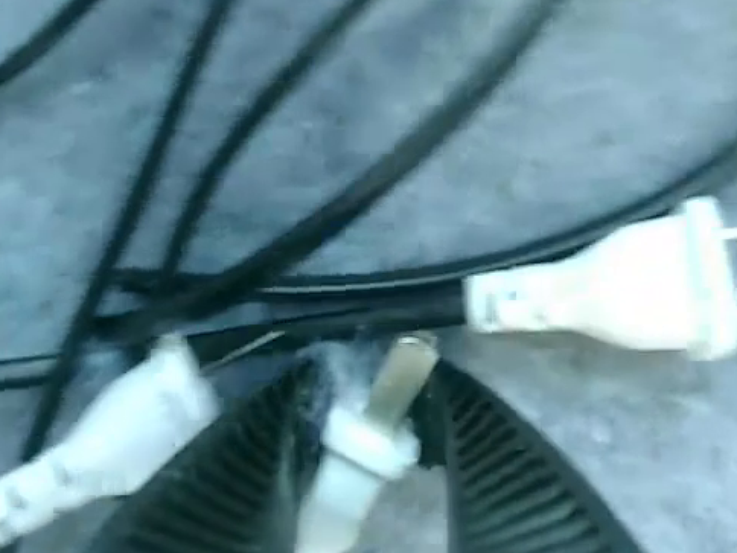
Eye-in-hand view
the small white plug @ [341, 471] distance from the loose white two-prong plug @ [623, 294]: 5.4 cm
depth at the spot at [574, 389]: 12.5 cm
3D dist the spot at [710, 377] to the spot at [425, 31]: 8.1 cm
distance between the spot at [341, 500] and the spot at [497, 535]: 3.4 cm
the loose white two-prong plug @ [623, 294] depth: 11.1 cm
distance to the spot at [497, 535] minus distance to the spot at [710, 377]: -3.4 cm
